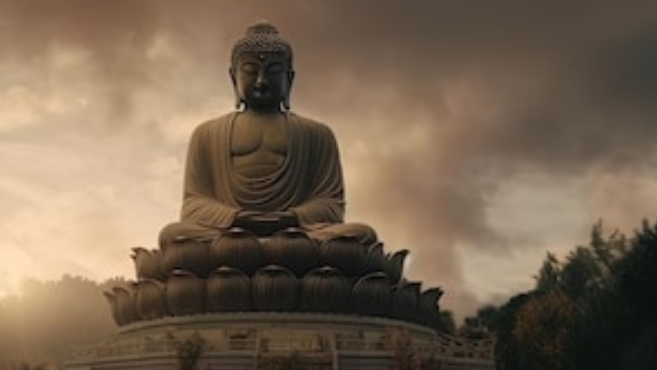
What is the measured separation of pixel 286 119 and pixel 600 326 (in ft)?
63.5

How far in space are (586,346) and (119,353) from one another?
55.6 ft

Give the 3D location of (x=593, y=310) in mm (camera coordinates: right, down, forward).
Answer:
(7516, 3576, 30542)

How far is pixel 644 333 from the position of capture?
74.0 ft

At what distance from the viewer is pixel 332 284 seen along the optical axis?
39.3 meters

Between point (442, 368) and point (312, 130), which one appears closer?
point (442, 368)

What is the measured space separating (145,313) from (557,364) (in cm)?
1605

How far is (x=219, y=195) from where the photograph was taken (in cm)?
4391

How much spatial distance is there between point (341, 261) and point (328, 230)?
1533 millimetres

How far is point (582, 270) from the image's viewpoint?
164ft

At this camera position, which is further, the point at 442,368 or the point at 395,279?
the point at 395,279

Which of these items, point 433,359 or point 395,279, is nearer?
point 433,359

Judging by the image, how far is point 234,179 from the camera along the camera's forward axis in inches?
1714

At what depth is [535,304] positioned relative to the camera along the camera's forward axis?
1519 inches

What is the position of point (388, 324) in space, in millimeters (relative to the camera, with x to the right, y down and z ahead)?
(2259, 5272, 40333)

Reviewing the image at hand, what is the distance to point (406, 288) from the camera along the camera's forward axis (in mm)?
42296

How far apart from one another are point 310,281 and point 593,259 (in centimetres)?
1664

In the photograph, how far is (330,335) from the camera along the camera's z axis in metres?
36.8

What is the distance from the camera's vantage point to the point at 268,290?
3902 cm

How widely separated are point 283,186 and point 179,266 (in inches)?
217

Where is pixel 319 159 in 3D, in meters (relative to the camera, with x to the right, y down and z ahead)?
(-0.39, -1.07, 44.36)
